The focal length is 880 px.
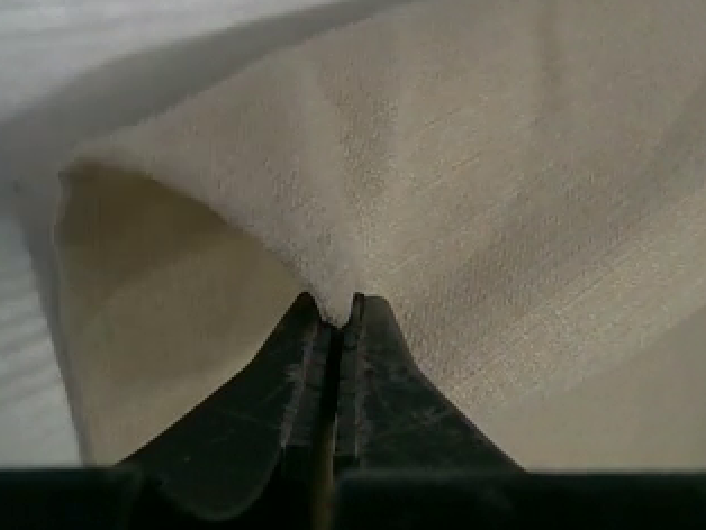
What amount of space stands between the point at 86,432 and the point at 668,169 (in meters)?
0.14

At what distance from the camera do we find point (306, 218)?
15.8 cm

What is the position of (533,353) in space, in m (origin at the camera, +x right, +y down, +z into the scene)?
(0.035, 0.017, 0.173)

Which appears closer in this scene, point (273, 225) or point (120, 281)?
point (273, 225)

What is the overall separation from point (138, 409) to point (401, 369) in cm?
10.4

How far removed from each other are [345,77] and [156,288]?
0.06 meters

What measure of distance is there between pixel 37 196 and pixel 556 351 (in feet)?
0.35

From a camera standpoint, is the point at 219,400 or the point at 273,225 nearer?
the point at 219,400

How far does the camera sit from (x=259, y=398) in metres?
0.10

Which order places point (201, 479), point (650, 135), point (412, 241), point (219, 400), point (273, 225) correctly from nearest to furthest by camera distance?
1. point (201, 479)
2. point (219, 400)
3. point (273, 225)
4. point (412, 241)
5. point (650, 135)

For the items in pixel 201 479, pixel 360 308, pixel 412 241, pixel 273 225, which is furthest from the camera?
pixel 412 241

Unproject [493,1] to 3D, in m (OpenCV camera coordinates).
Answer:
(0.037, -0.070, 0.229)

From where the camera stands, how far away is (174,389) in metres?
0.20

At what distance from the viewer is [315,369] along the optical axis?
0.350ft

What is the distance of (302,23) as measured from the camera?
200 mm

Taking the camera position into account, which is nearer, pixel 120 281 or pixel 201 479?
pixel 201 479

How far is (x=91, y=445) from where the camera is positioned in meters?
0.19

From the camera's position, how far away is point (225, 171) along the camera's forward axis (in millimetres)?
164

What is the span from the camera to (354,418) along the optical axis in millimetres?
90

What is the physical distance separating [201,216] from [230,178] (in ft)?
0.10

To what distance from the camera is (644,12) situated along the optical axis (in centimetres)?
24.7

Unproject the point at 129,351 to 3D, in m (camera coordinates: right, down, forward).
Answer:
(-0.047, 0.018, 0.188)

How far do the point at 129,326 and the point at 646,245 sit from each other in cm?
11.3
